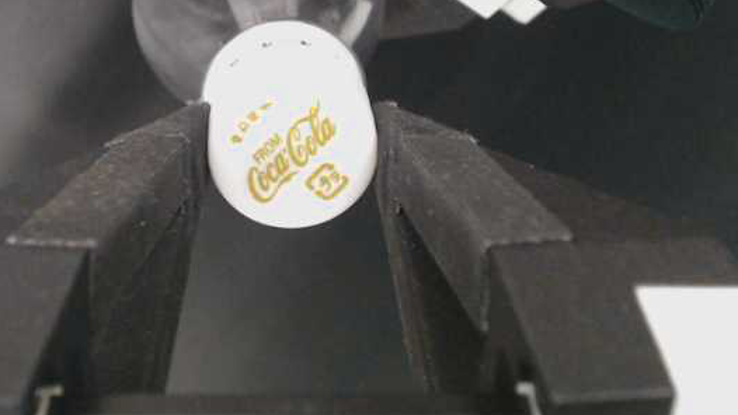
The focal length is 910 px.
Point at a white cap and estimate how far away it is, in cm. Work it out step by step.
Location: (291, 142)
Endpoints: (282, 21), (299, 227)
Apparent size = sqrt((299 - 282)^2 + (227 - 21)^2) = 207 px
Physical size ≈ 3.9 cm
Distance = focal length * physical size / apparent size = 910 * 3.9 / 207 = 17.1 cm
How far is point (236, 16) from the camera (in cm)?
21.9
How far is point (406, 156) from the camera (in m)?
0.129
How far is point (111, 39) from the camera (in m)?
0.355
